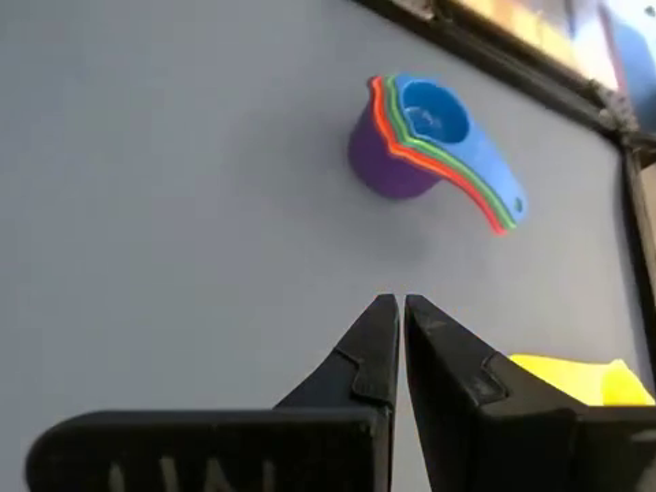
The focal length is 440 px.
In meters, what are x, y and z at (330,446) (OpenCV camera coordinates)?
(0.000, 0.016, 0.035)

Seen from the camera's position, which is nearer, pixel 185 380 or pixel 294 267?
pixel 185 380

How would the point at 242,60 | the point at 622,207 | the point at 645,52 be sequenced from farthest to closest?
the point at 645,52, the point at 622,207, the point at 242,60

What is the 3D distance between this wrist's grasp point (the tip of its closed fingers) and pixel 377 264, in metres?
0.215

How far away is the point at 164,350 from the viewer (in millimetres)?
248

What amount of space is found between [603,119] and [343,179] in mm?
374

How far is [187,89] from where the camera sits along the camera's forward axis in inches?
12.90

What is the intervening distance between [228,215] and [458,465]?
25.2 centimetres

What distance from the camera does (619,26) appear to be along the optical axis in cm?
292.0

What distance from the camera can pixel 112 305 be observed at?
0.249m

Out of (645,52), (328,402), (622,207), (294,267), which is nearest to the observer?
(328,402)

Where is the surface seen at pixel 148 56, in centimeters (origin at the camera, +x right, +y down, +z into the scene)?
(-12.7, -13.4, 32.7)

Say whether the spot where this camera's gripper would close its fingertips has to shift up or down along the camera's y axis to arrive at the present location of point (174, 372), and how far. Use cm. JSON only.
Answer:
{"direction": "down", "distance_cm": 4.9}

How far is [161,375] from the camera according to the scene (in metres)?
0.242

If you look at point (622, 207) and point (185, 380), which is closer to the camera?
point (185, 380)

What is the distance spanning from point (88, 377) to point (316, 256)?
0.479 feet

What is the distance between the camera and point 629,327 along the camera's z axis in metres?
0.392

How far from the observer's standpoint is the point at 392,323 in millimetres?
88

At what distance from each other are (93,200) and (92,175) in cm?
1.7

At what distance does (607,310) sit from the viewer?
390mm

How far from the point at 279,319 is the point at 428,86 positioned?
196mm

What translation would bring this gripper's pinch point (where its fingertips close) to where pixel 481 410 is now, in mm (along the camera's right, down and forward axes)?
(0, 3, -51)

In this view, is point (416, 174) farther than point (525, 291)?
No

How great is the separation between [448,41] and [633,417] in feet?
1.651

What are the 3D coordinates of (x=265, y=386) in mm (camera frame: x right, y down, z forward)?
(-35, 79, 258)

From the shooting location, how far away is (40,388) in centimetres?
22.2

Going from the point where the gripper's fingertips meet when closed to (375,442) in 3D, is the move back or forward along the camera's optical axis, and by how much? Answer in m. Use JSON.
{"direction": "back", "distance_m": 0.070}
